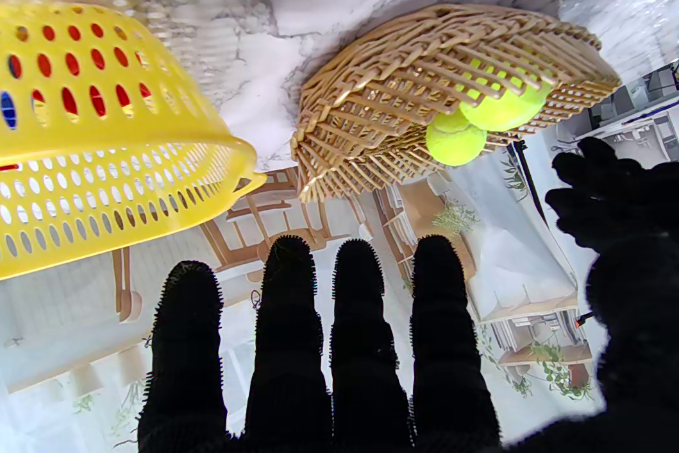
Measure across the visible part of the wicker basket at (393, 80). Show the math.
Actual span ≈ 22.6 cm
Edge pixels: (290, 143), (586, 30)
Span in pixels = √((586 - 290)² + (143 - 30)²) = 317 px
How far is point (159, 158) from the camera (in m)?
0.223
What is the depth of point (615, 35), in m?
0.391
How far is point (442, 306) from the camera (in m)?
0.116
